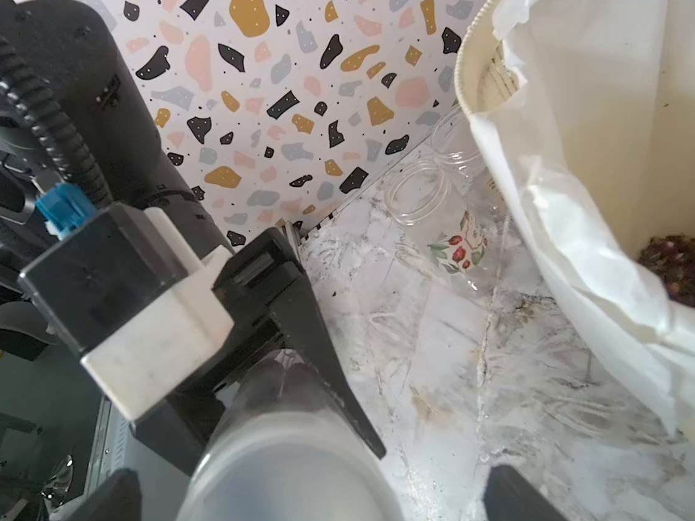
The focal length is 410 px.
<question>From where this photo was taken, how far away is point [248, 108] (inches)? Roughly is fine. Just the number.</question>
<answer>26</answer>
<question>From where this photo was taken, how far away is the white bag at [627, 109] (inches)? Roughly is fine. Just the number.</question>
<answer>11</answer>
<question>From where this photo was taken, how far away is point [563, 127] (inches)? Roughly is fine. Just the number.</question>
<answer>11</answer>
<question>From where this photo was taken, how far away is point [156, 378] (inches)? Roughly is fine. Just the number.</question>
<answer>4</answer>
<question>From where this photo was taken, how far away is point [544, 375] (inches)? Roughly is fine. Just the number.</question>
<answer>16</answer>
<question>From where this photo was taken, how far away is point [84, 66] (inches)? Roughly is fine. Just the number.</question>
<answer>5</answer>
